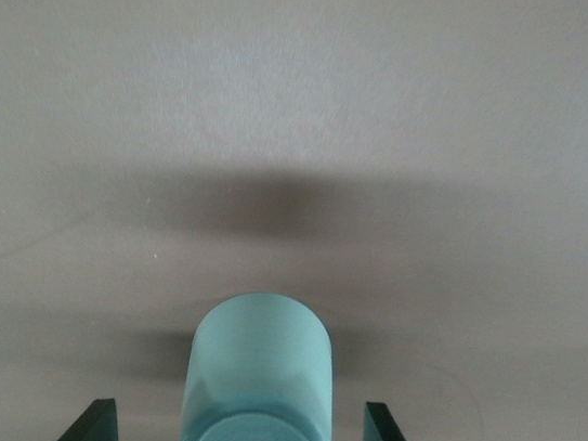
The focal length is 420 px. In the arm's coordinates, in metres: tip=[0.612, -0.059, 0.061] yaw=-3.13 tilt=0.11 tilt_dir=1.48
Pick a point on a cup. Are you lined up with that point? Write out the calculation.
Cup: at (260, 410)
Spot straight below the gripper: (244, 412)
Offset right in the image ~ 0.007 m
Offset up in the image ~ 0.013 m
Image right, in the arm's axes = (cos(yaw), sin(yaw)) = (cos(-3.13), sin(-3.13)) = (-1.000, -0.012)
Image up, in the arm's axes = (-sin(yaw), cos(yaw)) = (0.012, -1.000)
Move = offset right * image right + offset up * image up = 0.007 * (-1.000, -0.012) + 0.013 * (0.012, -1.000) = (-0.007, -0.013) m
Goal = tip + move = (0.612, -0.059) + (-0.007, -0.013) = (0.605, -0.072) m
Distance to move = sqrt((-0.007)**2 + (-0.013)**2) = 0.015 m
Lined up (within 0.02 m)? 0.015 < 0.02, so yes
